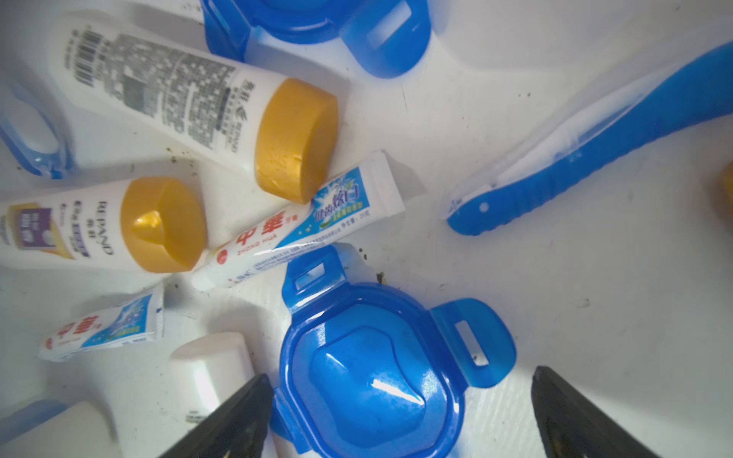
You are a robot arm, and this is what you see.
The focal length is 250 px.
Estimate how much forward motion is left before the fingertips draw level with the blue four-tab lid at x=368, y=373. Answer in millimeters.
12 millimeters
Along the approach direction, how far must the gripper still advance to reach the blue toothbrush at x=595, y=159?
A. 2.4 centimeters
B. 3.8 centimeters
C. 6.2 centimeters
A
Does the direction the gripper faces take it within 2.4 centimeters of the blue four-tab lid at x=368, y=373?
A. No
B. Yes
B
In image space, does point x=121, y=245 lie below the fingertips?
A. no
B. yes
A
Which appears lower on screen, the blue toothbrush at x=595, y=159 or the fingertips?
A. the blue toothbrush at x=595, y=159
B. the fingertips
B
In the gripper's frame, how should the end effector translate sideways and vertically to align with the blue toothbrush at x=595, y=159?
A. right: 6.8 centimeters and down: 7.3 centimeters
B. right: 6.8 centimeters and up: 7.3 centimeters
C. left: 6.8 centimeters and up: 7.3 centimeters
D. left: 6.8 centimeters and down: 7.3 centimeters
B
